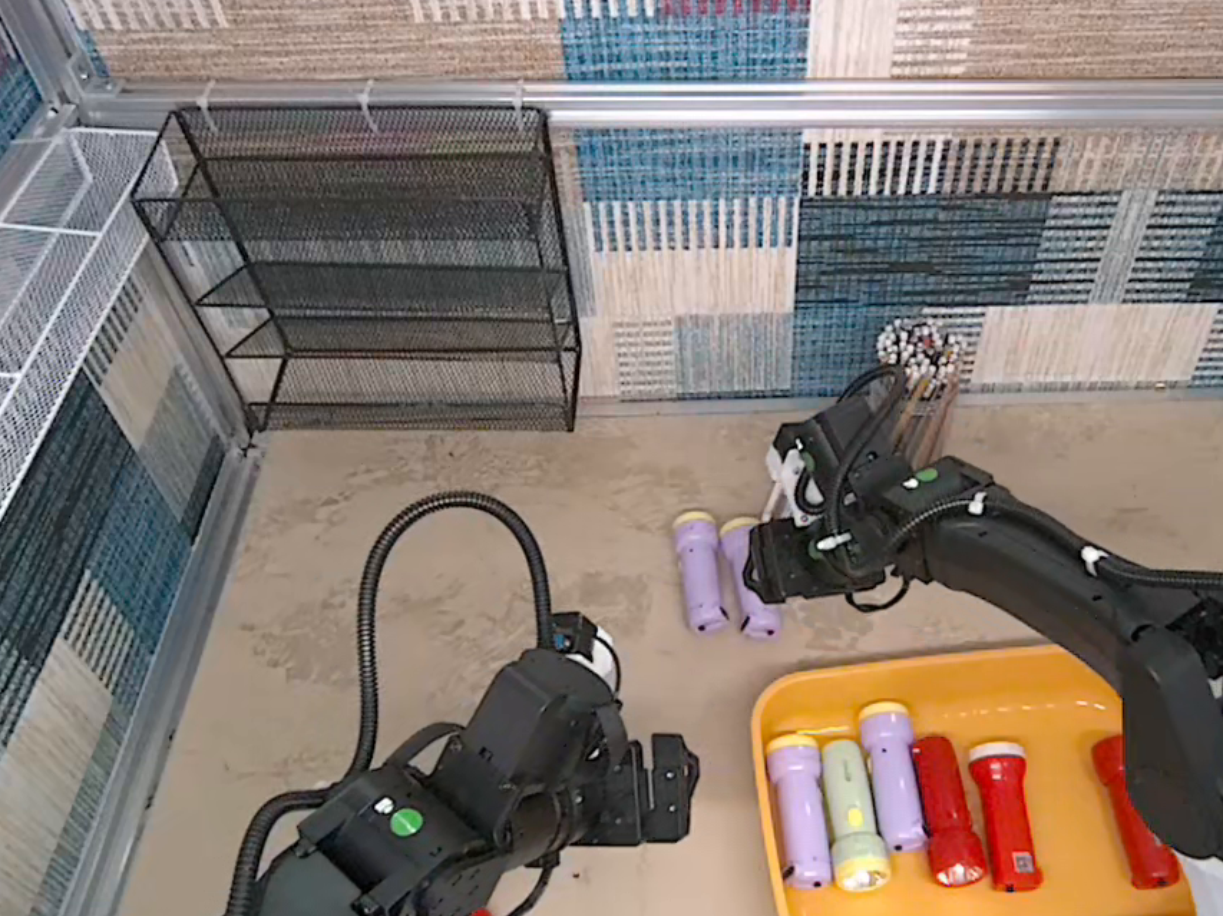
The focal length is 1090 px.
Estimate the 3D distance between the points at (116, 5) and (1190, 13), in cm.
89.6
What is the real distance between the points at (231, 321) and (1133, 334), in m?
0.980
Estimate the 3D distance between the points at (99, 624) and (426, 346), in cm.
42.3
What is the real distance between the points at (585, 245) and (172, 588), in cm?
55.8
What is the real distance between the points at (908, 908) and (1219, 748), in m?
0.388
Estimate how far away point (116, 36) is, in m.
0.917
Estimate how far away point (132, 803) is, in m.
0.995
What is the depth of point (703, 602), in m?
1.028
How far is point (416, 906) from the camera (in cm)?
52.6
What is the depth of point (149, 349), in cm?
109.5
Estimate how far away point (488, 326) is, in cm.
117.5
